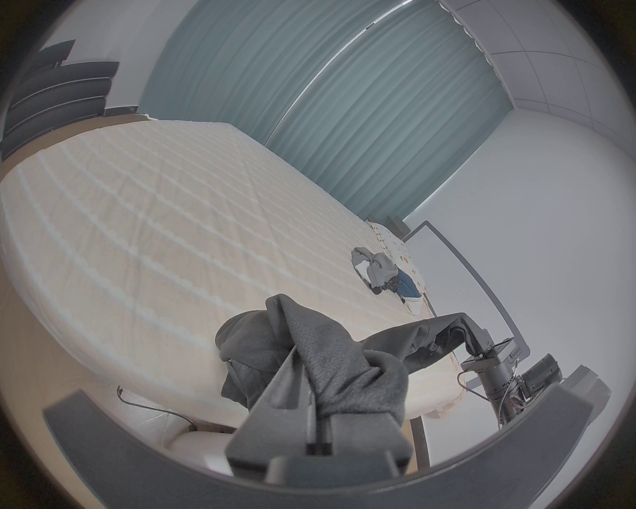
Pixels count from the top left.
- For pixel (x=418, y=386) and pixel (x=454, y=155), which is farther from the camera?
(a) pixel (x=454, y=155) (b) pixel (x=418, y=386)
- (a)
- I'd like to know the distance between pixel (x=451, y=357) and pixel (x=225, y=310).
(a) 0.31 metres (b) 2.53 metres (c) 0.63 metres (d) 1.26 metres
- (d)
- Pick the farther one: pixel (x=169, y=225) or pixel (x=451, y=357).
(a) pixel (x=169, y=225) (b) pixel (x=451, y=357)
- (b)
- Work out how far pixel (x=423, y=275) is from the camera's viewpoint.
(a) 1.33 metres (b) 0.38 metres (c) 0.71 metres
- (a)
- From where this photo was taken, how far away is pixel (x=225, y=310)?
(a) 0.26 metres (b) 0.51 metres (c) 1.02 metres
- (a)
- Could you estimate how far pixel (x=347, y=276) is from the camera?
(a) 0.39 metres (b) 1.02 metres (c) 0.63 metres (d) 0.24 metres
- (c)
